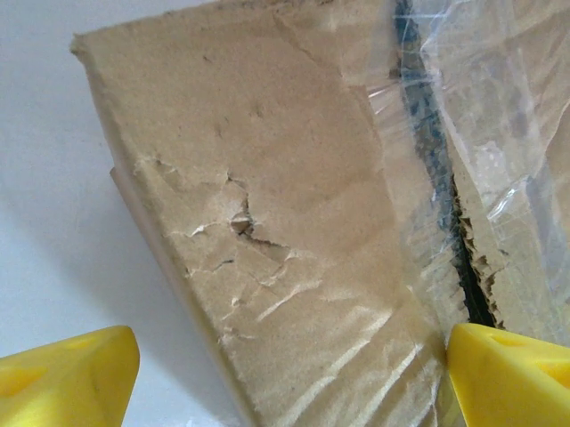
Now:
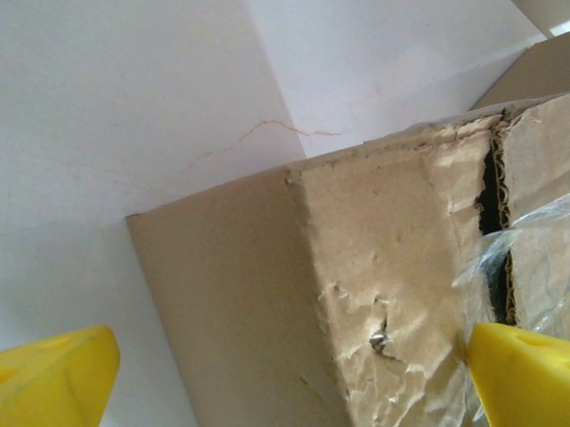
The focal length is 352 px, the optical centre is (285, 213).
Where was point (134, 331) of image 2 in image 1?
[135, 280]
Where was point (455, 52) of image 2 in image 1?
out of view
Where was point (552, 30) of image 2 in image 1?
out of view
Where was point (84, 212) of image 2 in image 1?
[77, 170]
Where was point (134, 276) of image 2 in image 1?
[131, 229]
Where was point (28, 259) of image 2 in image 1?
[30, 215]
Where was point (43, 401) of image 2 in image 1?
on the gripper
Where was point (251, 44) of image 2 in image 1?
out of view
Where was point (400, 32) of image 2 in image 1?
out of view
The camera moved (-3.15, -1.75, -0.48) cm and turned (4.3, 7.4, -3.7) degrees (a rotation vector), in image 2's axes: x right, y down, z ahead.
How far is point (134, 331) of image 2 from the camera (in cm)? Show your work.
In image 1: (135, 280)
Lens distortion: small
With the camera's turn undone = (135, 280) rotated by (-4.3, -7.4, 3.7) degrees = (69, 301)
Disparity in x = 69 − 134 = -65 px
Pixels from centre = 69 − 285 = -216 px
Depth = (focal length × move right − pixels from centre × move ahead) ÷ disparity = (352 × (-3.15) − (-216) × (-0.48)) ÷ (-65) = (-1108.8 − 103.68) ÷ (-65) = -1212.48 ÷ (-65) = 18.7 cm
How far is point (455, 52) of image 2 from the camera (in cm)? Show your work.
In image 1: out of view, so can't triangulate
Depth ≈ 38.0 cm
